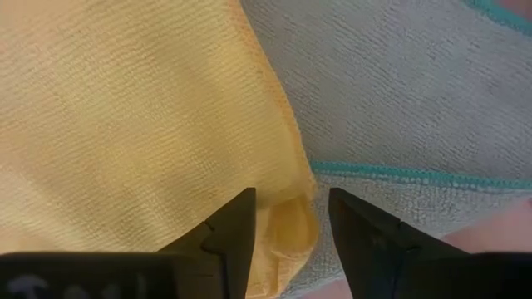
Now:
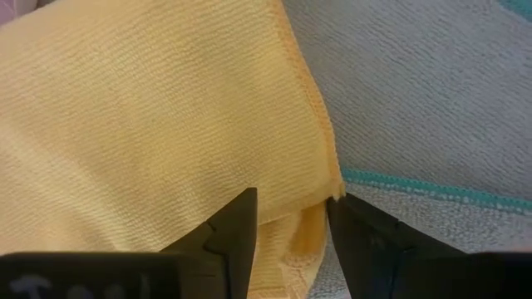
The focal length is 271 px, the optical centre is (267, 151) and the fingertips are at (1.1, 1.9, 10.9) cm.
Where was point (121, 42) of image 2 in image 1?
[62, 42]
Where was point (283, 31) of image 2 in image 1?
[240, 25]
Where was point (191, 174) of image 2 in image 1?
[154, 179]
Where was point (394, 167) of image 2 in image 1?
[358, 155]
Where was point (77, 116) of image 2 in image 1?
[19, 125]
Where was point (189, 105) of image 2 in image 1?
[145, 107]
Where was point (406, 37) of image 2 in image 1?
[360, 27]
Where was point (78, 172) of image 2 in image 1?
[25, 186]
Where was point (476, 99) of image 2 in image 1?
[430, 84]
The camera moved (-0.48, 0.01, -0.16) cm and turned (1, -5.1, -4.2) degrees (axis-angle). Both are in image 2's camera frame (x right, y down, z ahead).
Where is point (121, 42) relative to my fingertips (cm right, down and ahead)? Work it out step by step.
Same point in image 1: (62, 42)
Lens distortion: small
Corrected for the turn = (62, 42) rotated by (-1, 5.1, 4.2) degrees = (106, 41)
Shift in x = 106 - 121 = -15 px
Pixels from centre = 106 - 267 = -161 px
Depth = (focal length * move right - pixels from centre * move ahead) / shift = (271 * (-0.48) - (-161) * (-0.16)) / (-15) = (-130.08 - 25.76) / (-15) = -155.84 / (-15) = 10.4 cm
Right of the camera = (x - centre x) * depth / focal length = (121 - 267) * 10.4 / 271 = -5.6 cm
Down from the camera = (y - centre y) * depth / focal length = (42 - 151) * 10.4 / 271 = -4.2 cm
Offset = (right, down, depth) - fingertips = (-5.6, -4.2, 10.4) - (1.1, 1.9, 10.9) = (-6.7, -6.1, -0.5) cm
Would the fingertips close on that exact spot? no
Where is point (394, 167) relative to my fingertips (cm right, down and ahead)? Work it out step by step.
Same point in image 1: (358, 155)
Lens distortion: small
Corrected for the turn = (358, 155) rotated by (-1, 5.1, 4.2) degrees = (385, 168)
Shift in x = 385 - 394 = -9 px, too small to triangulate
Depth ≈ 12.0 cm
Right of the camera = (x - centre x) * depth / focal length = (394 - 267) * 12.0 / 271 = 5.6 cm
Down from the camera = (y - centre y) * depth / focal length = (167 - 151) * 12.0 / 271 = 0.7 cm
Offset = (right, down, depth) - fingertips = (5.6, 0.7, 12.0) - (1.1, 1.9, 10.9) = (4.5, -1.2, 1.1) cm
Would the fingertips close on that exact spot? maybe
